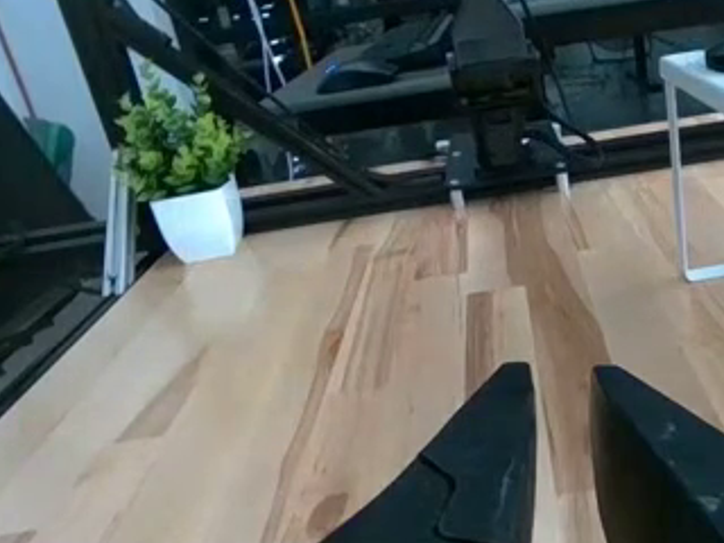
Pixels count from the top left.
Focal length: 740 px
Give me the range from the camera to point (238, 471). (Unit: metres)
I'd say 0.420 m.
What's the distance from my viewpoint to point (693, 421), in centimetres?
Roughly 7.8 cm.
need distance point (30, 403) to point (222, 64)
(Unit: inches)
Just about 14.2 in.
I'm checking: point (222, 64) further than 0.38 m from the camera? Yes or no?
yes
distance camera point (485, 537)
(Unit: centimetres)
It's 5.8 cm away.
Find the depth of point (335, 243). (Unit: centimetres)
71.7 cm, roughly.
